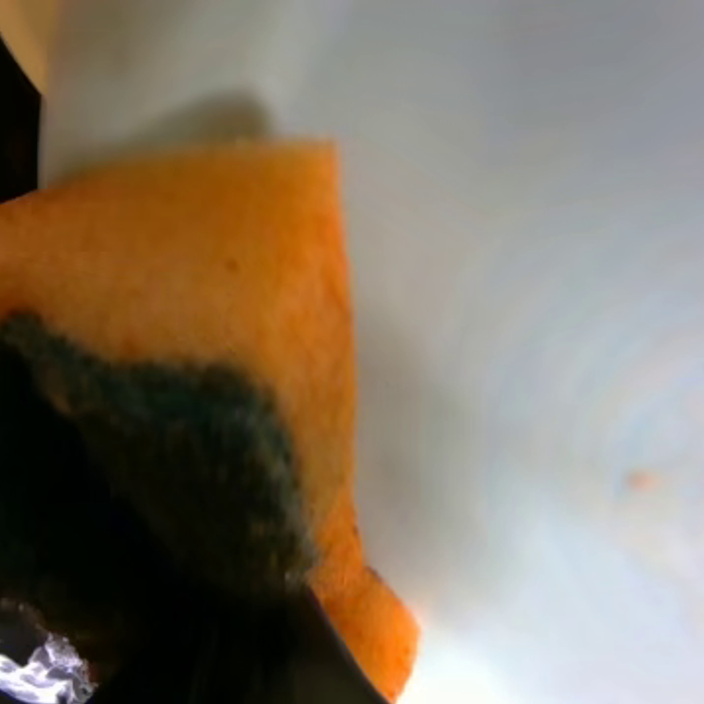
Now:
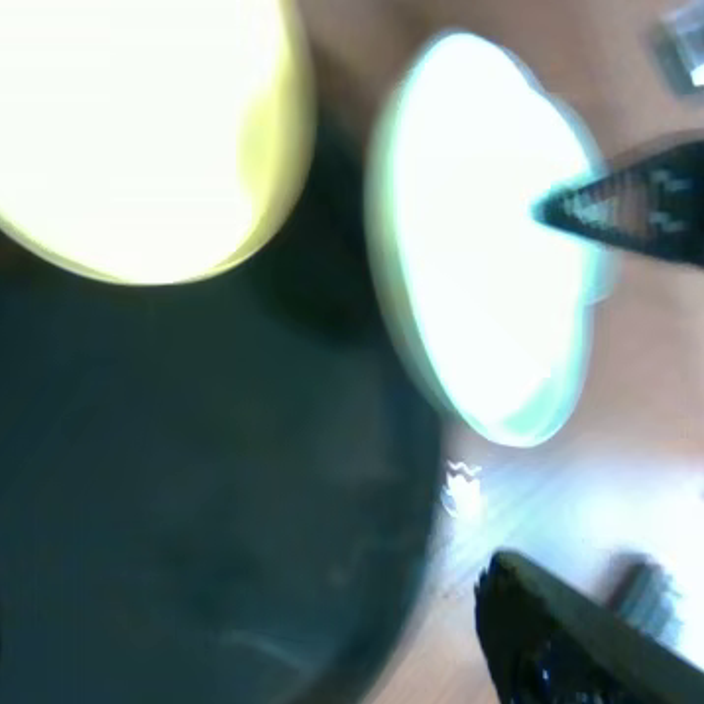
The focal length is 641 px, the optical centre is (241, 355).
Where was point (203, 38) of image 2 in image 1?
out of view
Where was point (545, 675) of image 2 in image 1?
on the gripper
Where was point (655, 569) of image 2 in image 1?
out of view
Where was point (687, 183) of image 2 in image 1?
out of view
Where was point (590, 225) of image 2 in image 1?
out of view
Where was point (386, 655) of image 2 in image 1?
out of view
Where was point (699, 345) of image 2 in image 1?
out of view
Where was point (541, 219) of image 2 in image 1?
out of view
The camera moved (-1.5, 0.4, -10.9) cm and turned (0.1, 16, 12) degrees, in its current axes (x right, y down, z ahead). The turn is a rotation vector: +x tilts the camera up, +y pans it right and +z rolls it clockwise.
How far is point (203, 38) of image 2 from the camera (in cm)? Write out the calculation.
In image 1: out of view, so can't triangulate
Depth ≈ 31.7 cm
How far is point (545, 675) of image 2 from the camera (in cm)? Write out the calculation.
In image 1: it moves with the camera, so can't triangulate
Depth ≈ 7.8 cm
